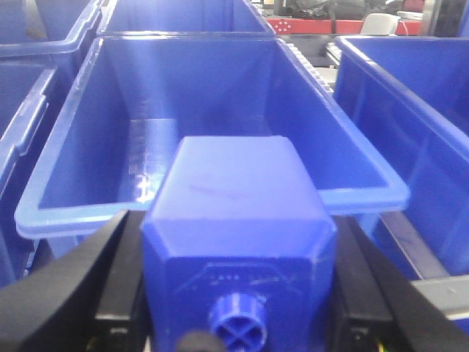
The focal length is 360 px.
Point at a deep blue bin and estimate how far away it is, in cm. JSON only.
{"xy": [126, 17], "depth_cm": 99.3}
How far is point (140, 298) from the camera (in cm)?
8.2
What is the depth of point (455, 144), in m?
0.423
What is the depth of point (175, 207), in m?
0.088
